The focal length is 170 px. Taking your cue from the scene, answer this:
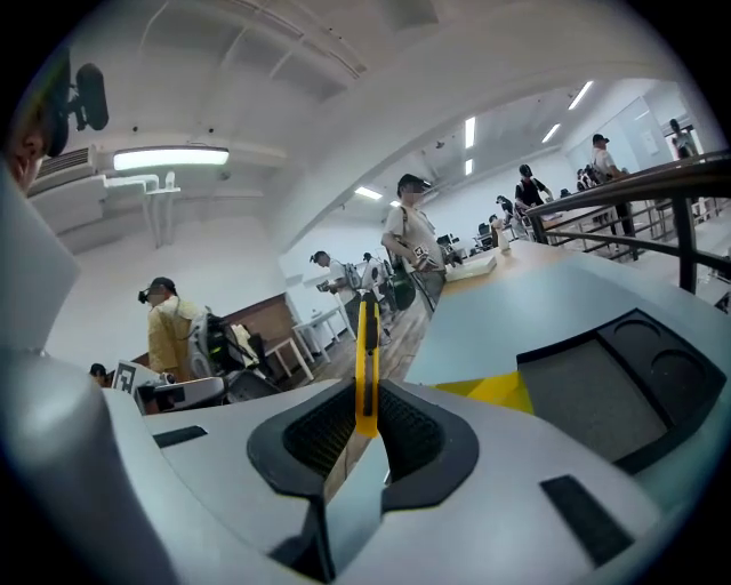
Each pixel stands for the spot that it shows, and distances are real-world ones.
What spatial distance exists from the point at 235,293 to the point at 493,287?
3.184 m

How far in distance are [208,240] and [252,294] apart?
118.8 centimetres

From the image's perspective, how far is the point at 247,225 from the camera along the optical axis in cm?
274.9

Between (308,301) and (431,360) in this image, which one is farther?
(308,301)

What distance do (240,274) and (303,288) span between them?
122.3 centimetres

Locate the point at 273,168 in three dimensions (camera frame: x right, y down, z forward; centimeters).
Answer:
(-154.0, -209.1, 229.4)

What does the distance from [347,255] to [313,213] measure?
2.346 meters

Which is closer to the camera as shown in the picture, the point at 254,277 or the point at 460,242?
the point at 254,277

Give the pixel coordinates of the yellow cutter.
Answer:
[367,349]

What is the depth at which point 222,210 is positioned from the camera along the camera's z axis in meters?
2.308

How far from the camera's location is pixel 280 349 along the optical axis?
2.754 metres

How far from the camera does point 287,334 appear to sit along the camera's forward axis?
2.967 m

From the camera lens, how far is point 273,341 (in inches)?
98.10

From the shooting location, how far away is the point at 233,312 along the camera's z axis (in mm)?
2304

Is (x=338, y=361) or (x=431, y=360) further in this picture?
(x=338, y=361)

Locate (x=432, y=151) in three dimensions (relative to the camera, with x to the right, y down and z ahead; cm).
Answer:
(176.8, -381.9, 367.1)

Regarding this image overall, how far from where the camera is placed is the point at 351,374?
6.932ft

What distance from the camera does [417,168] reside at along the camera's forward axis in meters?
4.344
